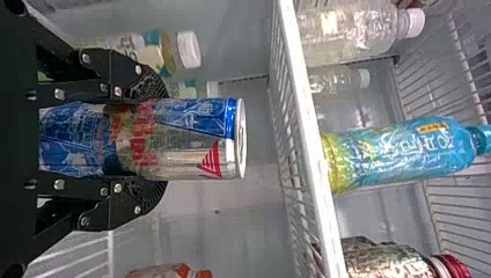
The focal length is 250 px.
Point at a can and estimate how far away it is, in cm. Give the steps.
Location: (168, 139)
Edge pixels: (142, 104), (143, 177)
Size in pixels = √((143 − 142)² + (177 − 104)²) = 73 px
Real size ≈ 4.5 cm
Distance from the camera = focal length × real size ÷ size in pixels = 250 × 4.5 ÷ 73 = 15.4 cm
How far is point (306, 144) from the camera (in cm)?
20.2
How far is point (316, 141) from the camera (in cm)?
20.2
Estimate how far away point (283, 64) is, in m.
0.317
